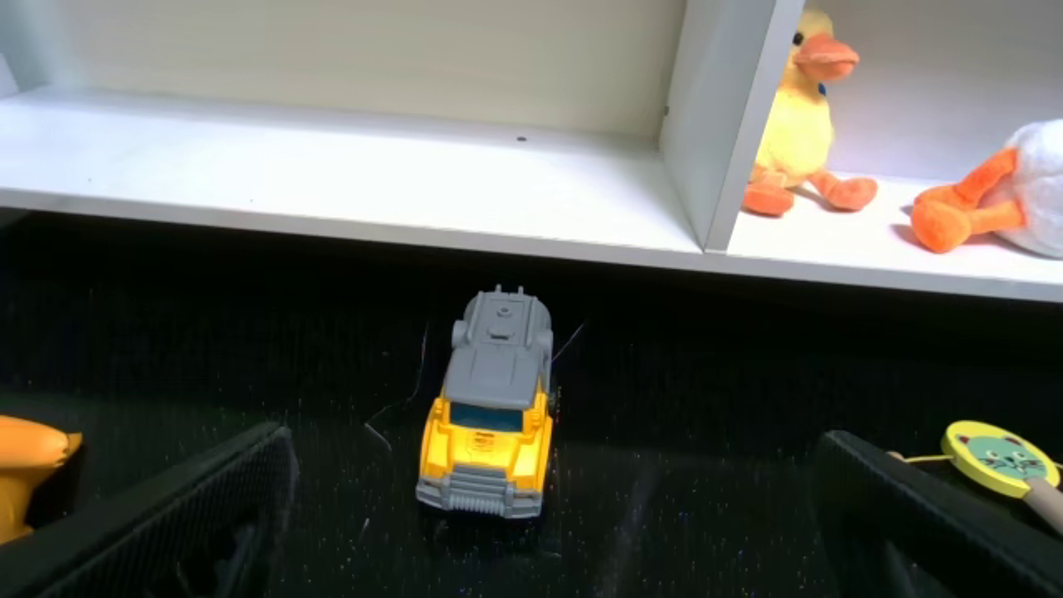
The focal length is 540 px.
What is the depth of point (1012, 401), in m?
0.356
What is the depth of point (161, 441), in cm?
27.3
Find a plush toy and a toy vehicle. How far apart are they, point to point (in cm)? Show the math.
Plush toy: pixel (799, 130), depth ≈ 34.1 cm
Toy vehicle: pixel (489, 429), depth ≈ 24.9 cm
Gap in the image plane ≈ 25.6 cm
Depth gap = 34.1 - 24.9 = 9.2 cm
Total distance = √(gap in the image plane² + depth gap²) = √(25.6² + 9.2²) = 27.2 cm
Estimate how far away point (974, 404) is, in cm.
34.9
